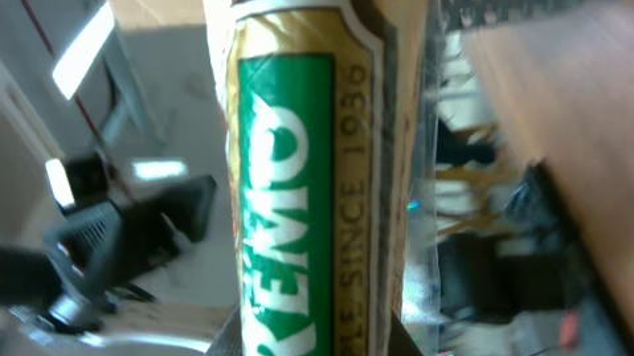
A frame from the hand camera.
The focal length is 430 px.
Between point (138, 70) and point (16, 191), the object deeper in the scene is point (138, 70).
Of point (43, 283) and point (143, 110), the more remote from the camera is point (143, 110).
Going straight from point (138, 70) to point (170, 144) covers 0.82 m.
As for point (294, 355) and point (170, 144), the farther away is point (170, 144).
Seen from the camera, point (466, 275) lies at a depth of 0.42 m.
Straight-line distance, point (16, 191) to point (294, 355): 2.78 m.
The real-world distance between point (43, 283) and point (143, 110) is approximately 4.40 m.
